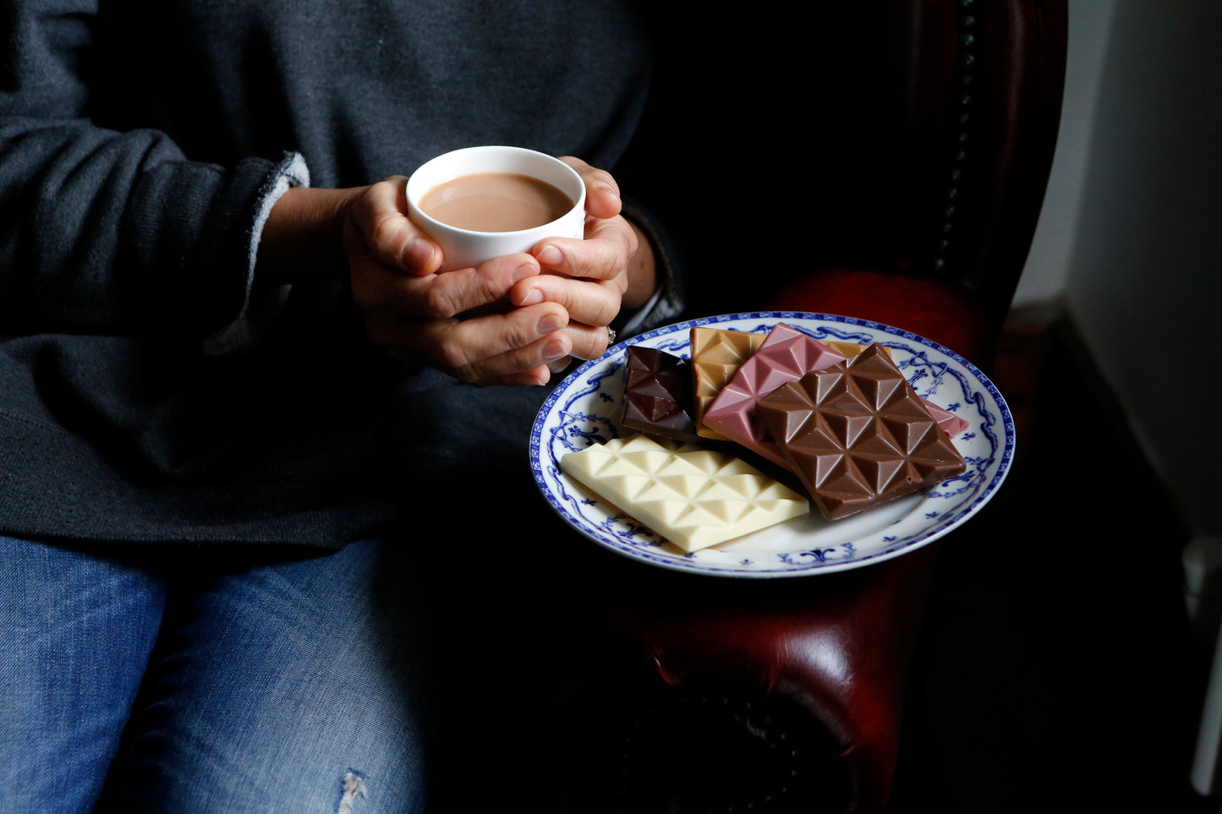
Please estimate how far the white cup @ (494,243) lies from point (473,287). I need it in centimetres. 2.9 cm
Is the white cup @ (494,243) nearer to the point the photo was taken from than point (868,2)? Yes
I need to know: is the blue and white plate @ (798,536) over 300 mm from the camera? Yes
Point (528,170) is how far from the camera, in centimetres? 75.2 cm
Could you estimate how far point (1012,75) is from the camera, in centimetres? 80.2 cm
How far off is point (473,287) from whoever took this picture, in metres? 0.710 m
